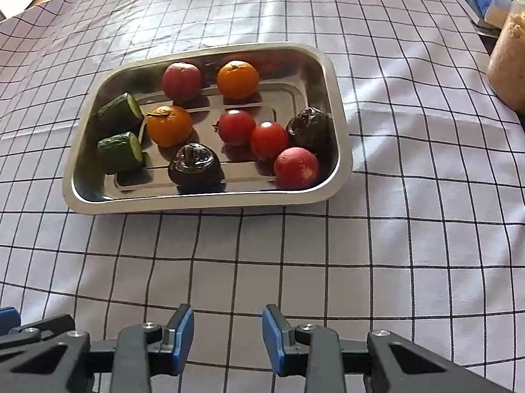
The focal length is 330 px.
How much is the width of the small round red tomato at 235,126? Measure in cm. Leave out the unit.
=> 3
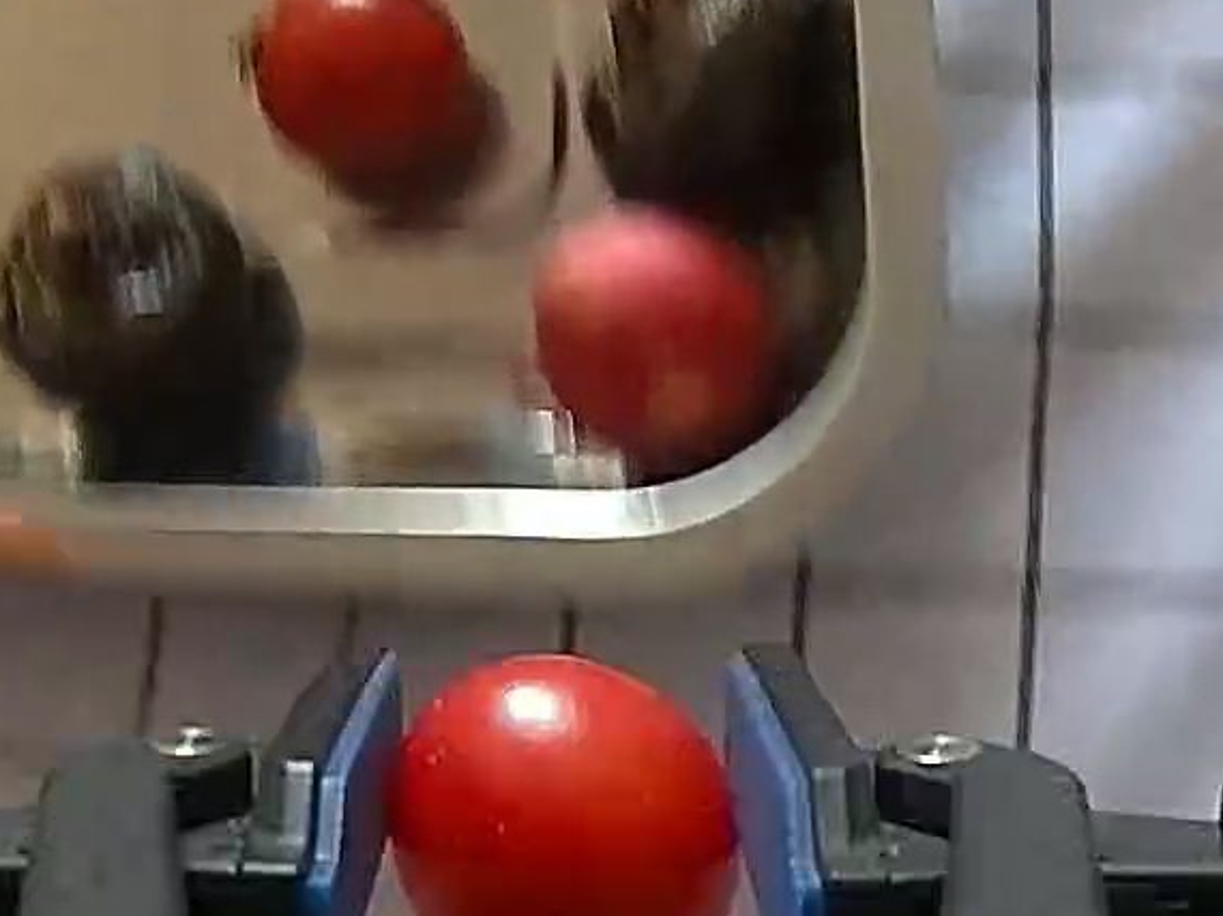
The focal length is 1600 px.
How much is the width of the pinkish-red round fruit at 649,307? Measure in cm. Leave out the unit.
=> 4
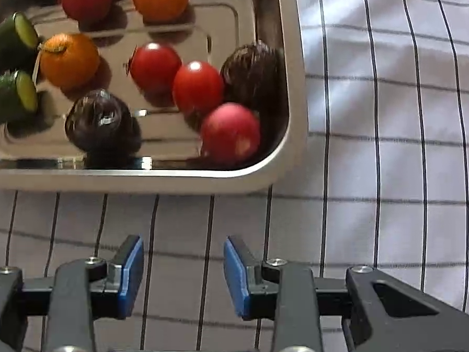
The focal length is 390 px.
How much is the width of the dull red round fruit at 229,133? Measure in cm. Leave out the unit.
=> 4
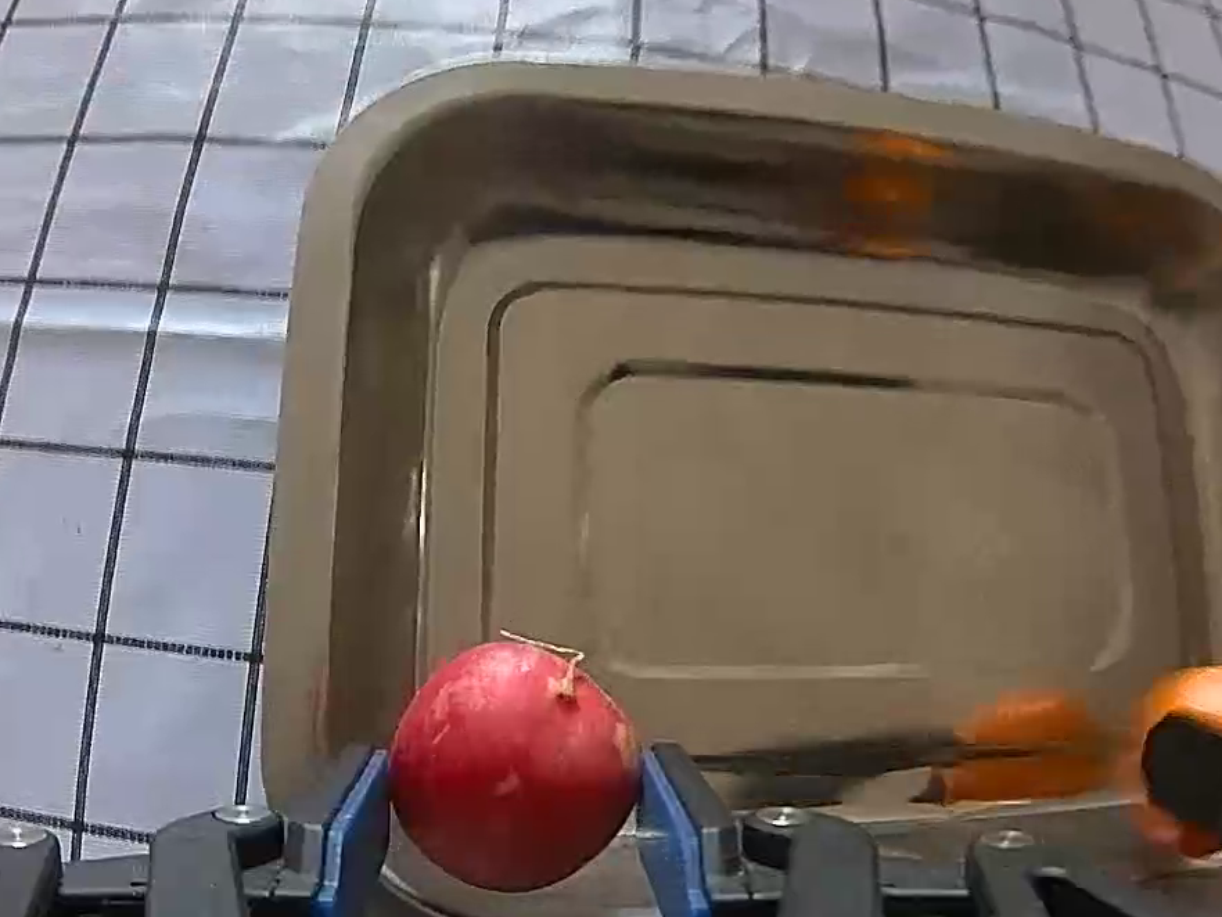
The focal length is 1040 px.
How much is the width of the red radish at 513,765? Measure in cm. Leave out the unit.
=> 4
